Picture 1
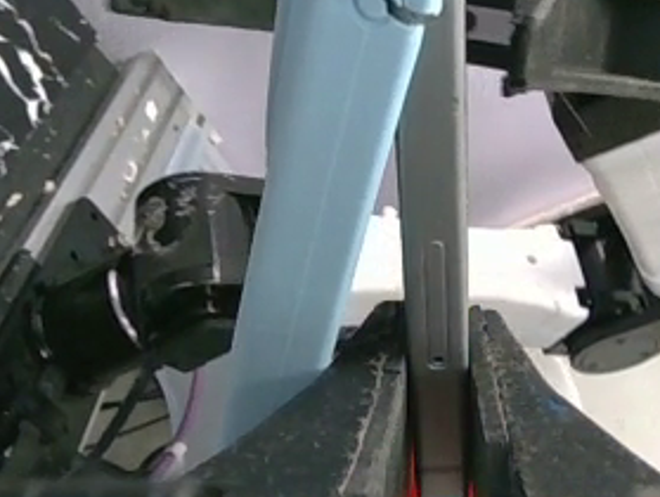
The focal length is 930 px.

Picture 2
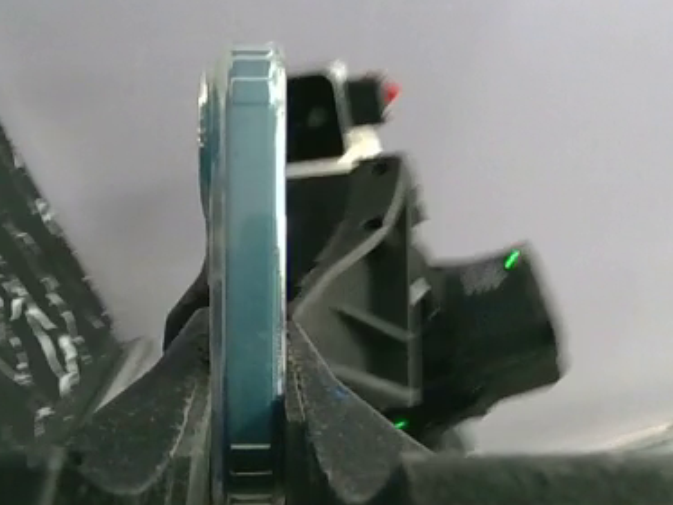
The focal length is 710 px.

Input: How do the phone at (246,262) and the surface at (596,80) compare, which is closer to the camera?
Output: The phone at (246,262)
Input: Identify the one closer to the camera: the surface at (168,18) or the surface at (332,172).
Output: The surface at (332,172)
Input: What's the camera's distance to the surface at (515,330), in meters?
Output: About 0.338 m
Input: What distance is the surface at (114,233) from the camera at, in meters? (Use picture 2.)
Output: About 0.668 m
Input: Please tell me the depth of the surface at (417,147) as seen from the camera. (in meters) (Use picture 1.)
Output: About 0.110 m
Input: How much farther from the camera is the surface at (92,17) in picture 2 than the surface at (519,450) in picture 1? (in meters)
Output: 0.511 m
